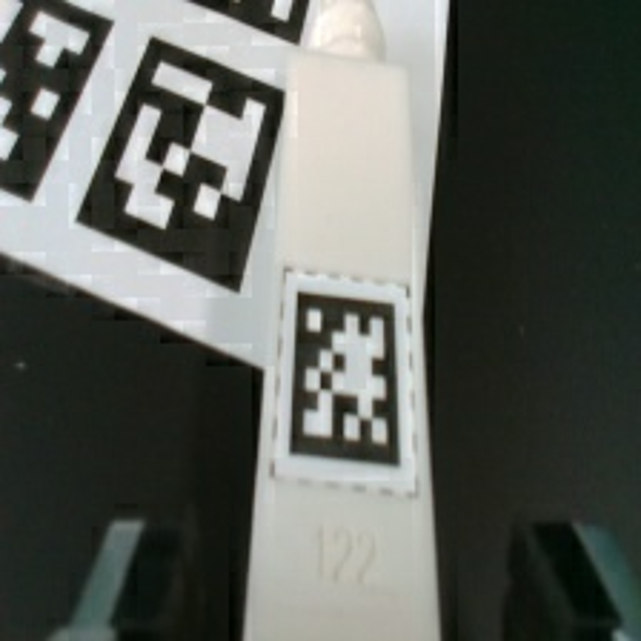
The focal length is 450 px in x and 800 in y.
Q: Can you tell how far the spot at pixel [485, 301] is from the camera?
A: Maybe 12.9 centimeters.
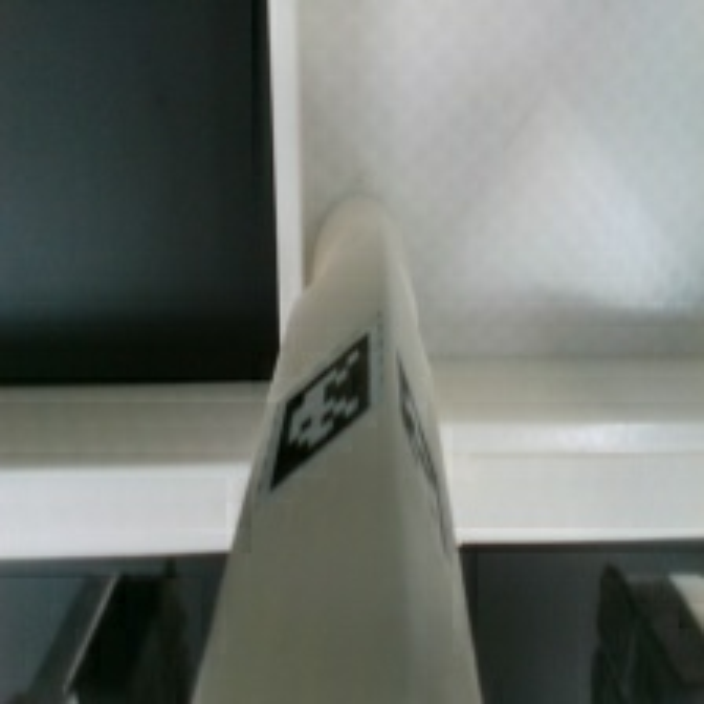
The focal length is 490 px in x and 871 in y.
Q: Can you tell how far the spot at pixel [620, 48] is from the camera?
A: Maybe 16.0 centimeters.
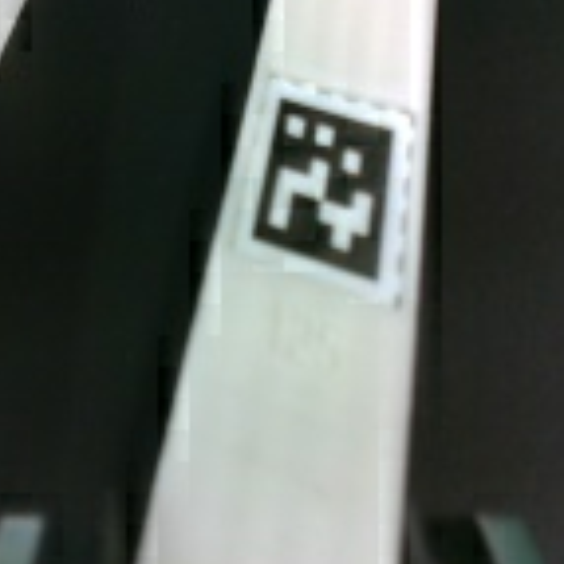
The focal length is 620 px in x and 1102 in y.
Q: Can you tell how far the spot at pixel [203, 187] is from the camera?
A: Maybe 14.2 centimeters.
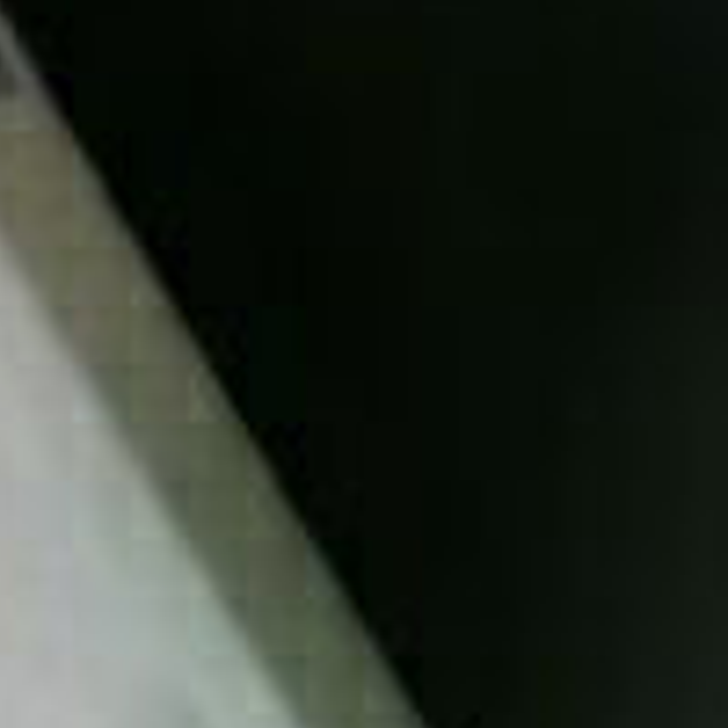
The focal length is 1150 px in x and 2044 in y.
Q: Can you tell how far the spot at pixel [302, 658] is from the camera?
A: Maybe 12.5 centimeters.
